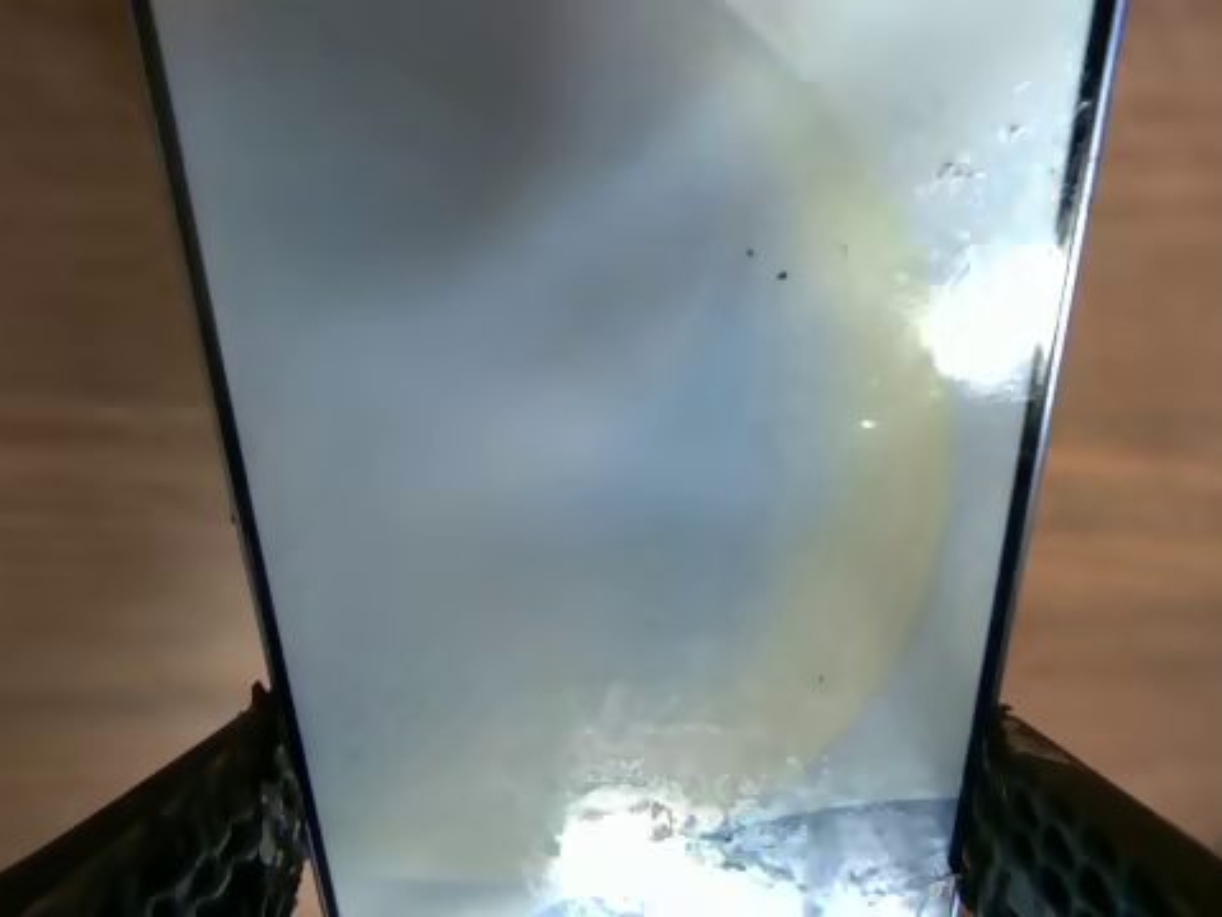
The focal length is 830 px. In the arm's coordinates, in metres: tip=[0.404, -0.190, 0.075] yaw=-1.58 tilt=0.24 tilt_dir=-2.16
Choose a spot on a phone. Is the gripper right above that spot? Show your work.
Phone: pixel (630, 250)
Going straight down, the gripper lands at: (637, 753)
Offset right in the picture: about 0.001 m
Offset up in the picture: about 0.056 m
Picture right, in the arm's axes = (cos(yaw), sin(yaw)) = (cos(-1.58), sin(-1.58)) = (-0.009, -1.000)
Picture up, in the arm's axes = (-sin(yaw), cos(yaw)) = (1.000, -0.009)
Move = offset right * picture right + offset up * picture up = 0.001 * (-0.009, -1.000) + 0.056 * (1.000, -0.009) = (0.056, -0.002) m
Target = tip + move = (0.404, -0.190) + (0.056, -0.002) = (0.460, -0.192) m
Length of the move = sqrt(0.056^2 + (-0.002)^2) = 0.056 m
Lined up (within 0.02 m)? 0.056 >= 0.02, so no
